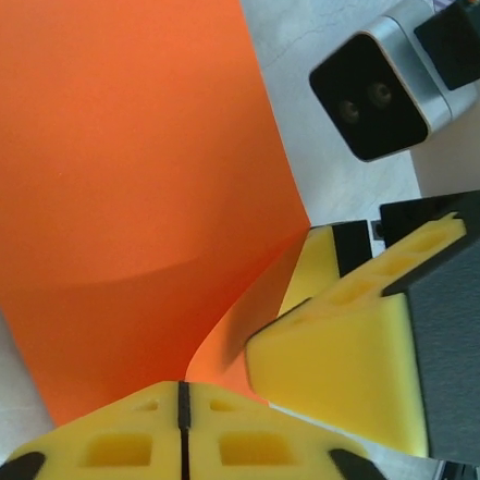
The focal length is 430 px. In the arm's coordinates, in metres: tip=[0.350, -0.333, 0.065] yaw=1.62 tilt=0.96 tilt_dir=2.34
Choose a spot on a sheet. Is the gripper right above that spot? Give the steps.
Sheet: at (100, 167)
Spot straight below the gripper: (80, 381)
Error right in the image ≈ 0.003 m
Error up in the image ≈ 0.062 m
Image right, in the arm's axes = (cos(yaw), sin(yaw)) = (cos(1.62), sin(1.62)) = (-0.049, 0.999)
Image up, in the arm's axes = (-sin(yaw), cos(yaw)) = (-0.999, -0.049)
Move = error right × image right + error up × image up = 0.003 × (-0.049, 0.999) + 0.062 × (-0.999, -0.049) = (-0.062, 0.000) m
Goal = tip + move = (0.350, -0.333) + (-0.062, 0.000) = (0.288, -0.333) m
Distance to move = √((-0.062)² + 0.000²) = 0.062 m
Lined up (within 0.02 m)? 0.062 ≥ 0.02, so no
